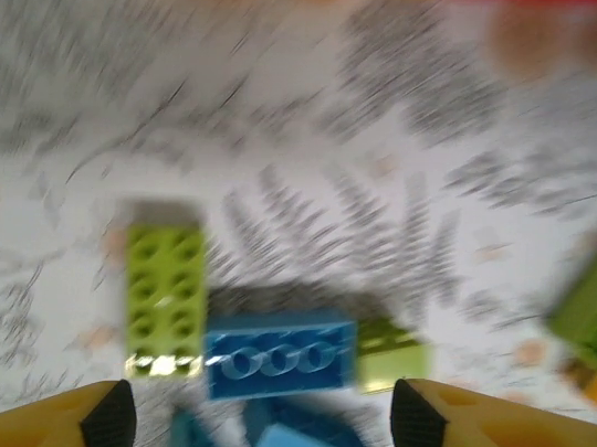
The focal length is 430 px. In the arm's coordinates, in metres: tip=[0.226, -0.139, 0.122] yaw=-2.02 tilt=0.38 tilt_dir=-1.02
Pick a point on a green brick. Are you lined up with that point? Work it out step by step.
Green brick: pixel (165, 297)
Where the gripper would land: (213, 287)
Error right in the image: about -0.022 m
Error up in the image: about 0.002 m
Image right, in the arm's axes = (cos(yaw), sin(yaw)) = (cos(-2.02), sin(-2.02)) = (-0.434, -0.901)
Image up, in the arm's axes = (-sin(yaw), cos(yaw)) = (0.901, -0.434)
Move = error right * image right + error up * image up = -0.022 * (-0.434, -0.901) + 0.002 * (0.901, -0.434) = (0.011, 0.019) m
Target = tip + move = (0.226, -0.139) + (0.011, 0.019) = (0.237, -0.120) m
Distance to move = sqrt(0.011^2 + 0.019^2) = 0.022 m
Lined up (within 0.02 m)? 0.022 >= 0.02, so no
